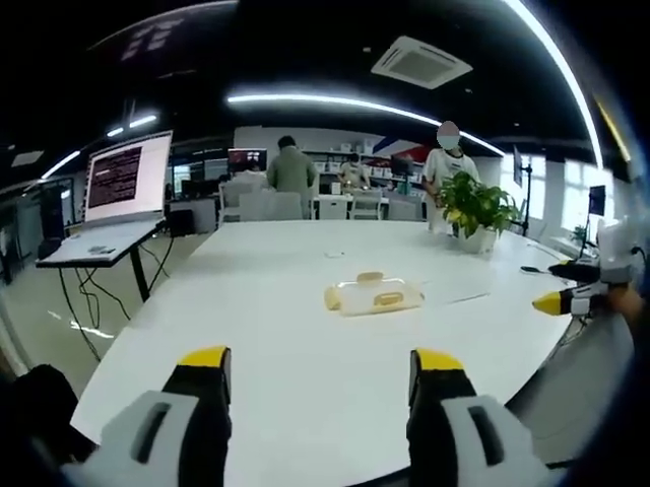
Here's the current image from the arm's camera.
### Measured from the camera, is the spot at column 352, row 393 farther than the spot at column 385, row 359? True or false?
False.

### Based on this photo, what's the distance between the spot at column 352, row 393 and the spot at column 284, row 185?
8.3ft.

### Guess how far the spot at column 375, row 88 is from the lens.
10.0ft.

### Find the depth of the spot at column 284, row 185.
8.1ft.

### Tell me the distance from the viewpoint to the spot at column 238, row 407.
0.6ft.

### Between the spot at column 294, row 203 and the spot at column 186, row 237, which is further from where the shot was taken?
The spot at column 186, row 237.

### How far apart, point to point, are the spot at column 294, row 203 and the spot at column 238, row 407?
4.8ft.

